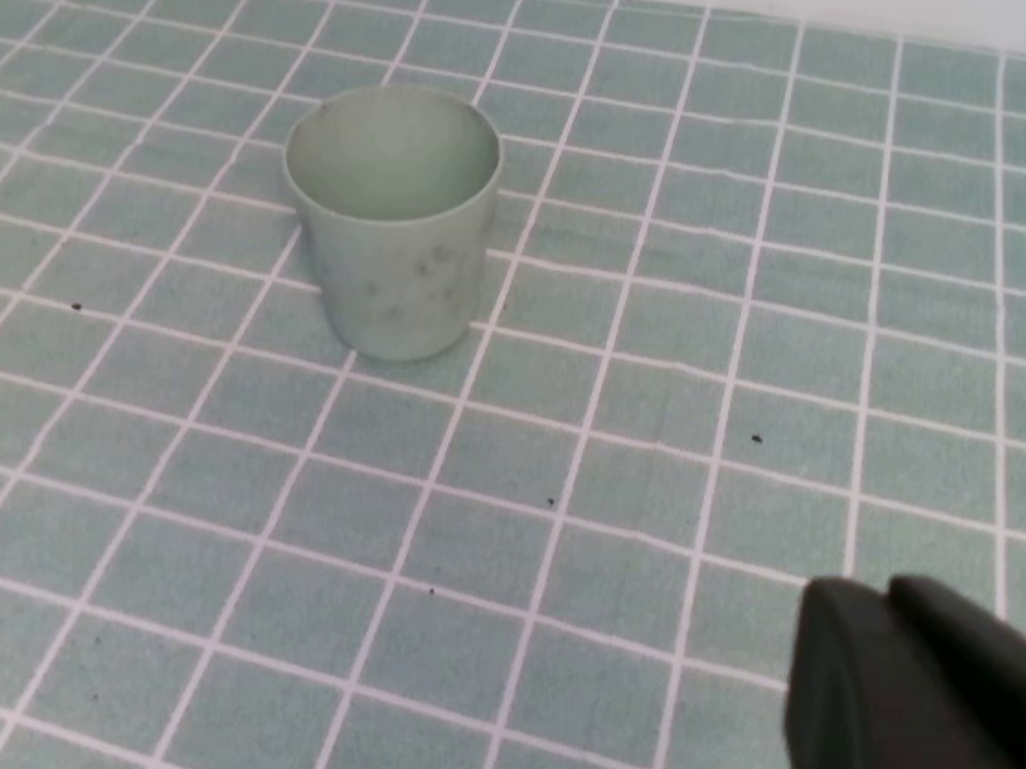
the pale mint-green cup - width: 6.9 centimetres
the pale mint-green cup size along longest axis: 10.4 centimetres
